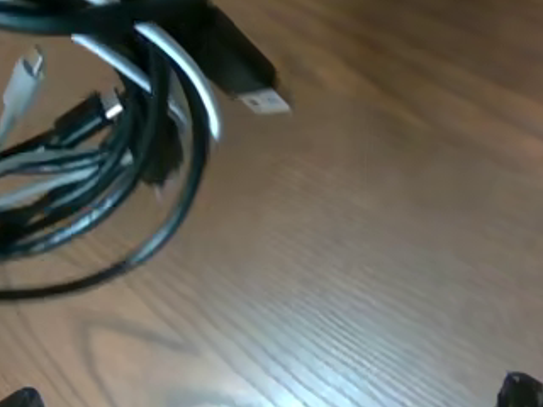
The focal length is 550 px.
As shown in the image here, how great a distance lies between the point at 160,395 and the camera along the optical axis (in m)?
0.349

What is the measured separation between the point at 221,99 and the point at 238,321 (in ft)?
0.475

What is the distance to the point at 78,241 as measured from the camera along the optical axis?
40.5cm

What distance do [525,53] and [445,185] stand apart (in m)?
0.076

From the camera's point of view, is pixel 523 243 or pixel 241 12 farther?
pixel 241 12

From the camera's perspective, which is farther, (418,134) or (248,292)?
(248,292)

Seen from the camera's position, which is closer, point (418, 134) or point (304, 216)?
point (418, 134)

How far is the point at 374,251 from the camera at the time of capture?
30.3 centimetres

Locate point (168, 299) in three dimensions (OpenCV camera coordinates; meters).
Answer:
(-0.068, 0.064, 0.360)

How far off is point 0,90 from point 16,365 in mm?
236

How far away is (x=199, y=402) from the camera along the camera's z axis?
1.100 ft

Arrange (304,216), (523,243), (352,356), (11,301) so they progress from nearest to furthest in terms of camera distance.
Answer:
(523,243)
(352,356)
(304,216)
(11,301)

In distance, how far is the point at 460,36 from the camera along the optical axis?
302mm

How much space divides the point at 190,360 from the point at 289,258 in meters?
0.093

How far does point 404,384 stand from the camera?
0.282 meters

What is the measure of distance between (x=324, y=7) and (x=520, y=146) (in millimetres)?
144

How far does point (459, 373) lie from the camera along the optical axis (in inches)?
10.68

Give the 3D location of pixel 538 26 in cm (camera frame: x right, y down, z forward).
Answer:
(13.4, -8.9, 28.5)

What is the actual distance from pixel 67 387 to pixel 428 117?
12.08 inches

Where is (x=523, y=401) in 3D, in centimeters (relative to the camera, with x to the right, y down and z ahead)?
(3.9, 3.0, 8.4)

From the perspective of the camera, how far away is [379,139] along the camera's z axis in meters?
0.312

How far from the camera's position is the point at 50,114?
1.452 ft

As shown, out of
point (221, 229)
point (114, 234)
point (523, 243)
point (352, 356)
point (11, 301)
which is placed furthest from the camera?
point (11, 301)
